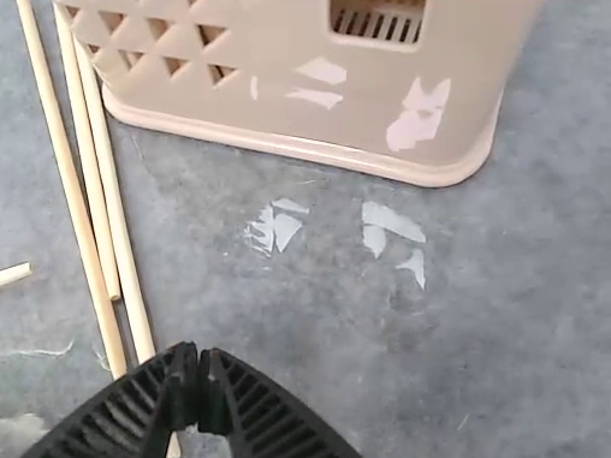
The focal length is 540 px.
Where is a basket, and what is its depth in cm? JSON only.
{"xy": [327, 69], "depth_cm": 15.3}
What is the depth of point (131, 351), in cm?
17.9
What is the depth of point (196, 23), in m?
0.154
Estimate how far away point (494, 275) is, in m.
0.170
